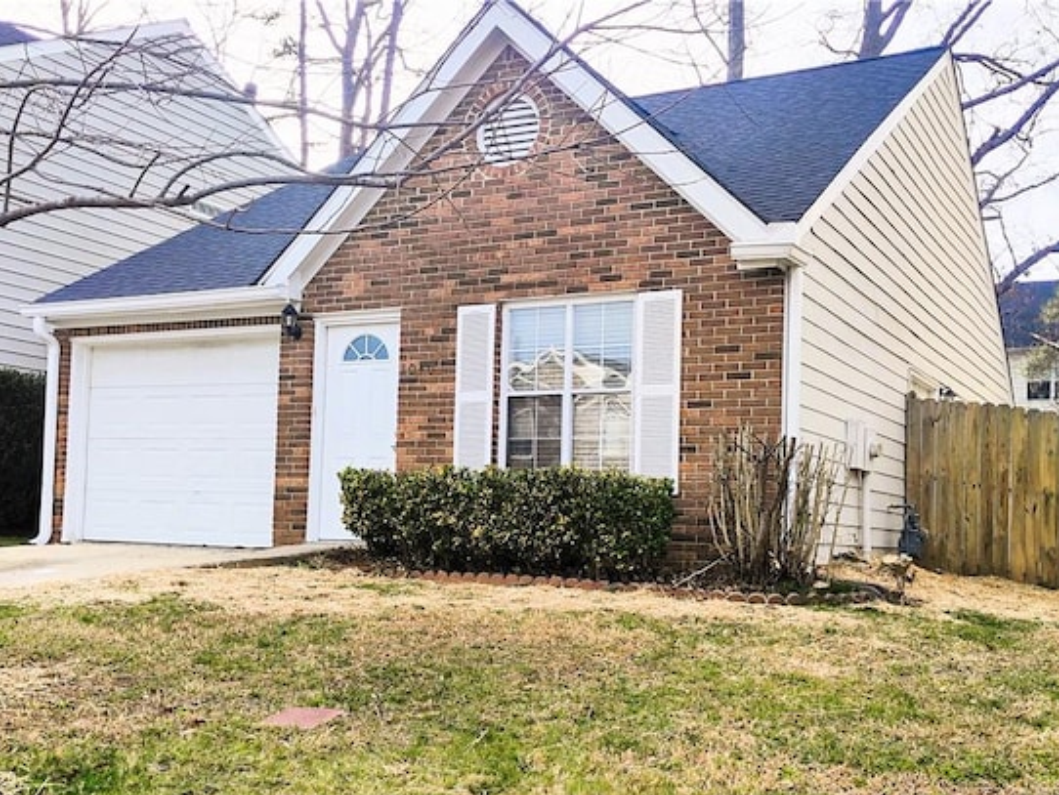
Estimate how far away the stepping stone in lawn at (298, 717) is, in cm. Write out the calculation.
Opposite edges: (265, 718), (340, 718)
Real size ≈ 29.5 cm
Apparent size = 340 - 265 = 75 px
Focal length ≈ 1070 px
Distance from the camera = focal length × real size / apparent size = 1070 × 29.5 / 75 = 420.9 cm
